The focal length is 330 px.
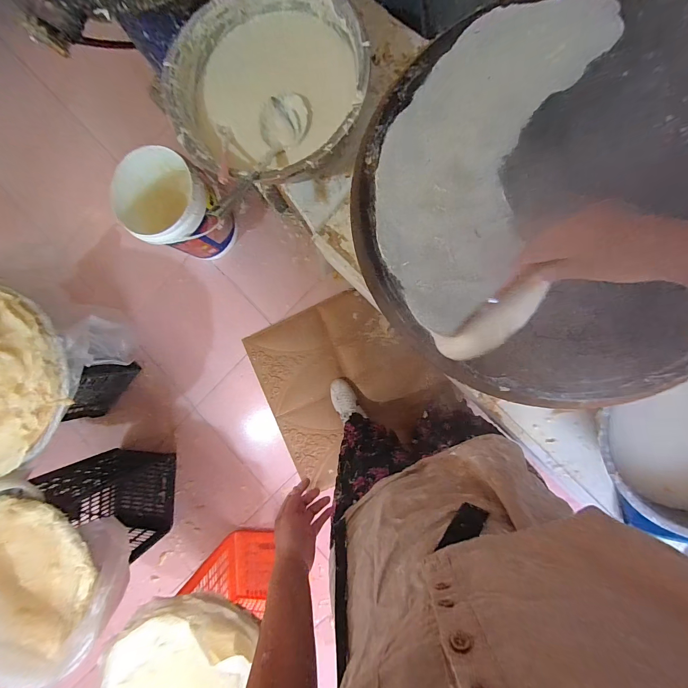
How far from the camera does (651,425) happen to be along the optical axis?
2.214ft

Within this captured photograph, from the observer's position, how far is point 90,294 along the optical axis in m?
1.52

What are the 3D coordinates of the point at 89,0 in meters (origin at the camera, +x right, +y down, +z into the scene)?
(-0.484, -0.654, 0.621)

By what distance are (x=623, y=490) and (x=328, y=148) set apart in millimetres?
828

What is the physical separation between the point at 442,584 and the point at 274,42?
98.8 cm

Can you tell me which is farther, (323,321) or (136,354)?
(136,354)

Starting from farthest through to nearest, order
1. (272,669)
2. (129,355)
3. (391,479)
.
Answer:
1. (129,355)
2. (391,479)
3. (272,669)

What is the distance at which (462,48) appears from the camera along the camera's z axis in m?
0.43

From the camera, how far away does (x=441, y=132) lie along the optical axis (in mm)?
437

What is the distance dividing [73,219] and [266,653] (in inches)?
90.46

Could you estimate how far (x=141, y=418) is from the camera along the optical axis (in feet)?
5.45

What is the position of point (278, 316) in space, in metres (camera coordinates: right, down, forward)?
(-0.307, -0.131, 1.532)

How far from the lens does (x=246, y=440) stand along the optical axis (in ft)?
4.68

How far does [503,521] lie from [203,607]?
786mm

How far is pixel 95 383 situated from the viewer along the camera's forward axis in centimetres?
138.4

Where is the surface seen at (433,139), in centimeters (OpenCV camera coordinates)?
(12.0, -27.5, 43.8)

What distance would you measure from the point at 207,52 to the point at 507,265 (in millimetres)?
777

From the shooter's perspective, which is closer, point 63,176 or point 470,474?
point 470,474

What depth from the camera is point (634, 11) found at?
406 millimetres

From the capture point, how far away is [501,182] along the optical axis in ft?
1.40

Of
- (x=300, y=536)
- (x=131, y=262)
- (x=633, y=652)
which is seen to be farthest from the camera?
(x=131, y=262)

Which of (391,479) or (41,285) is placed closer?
(391,479)

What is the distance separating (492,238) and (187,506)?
160.9 centimetres
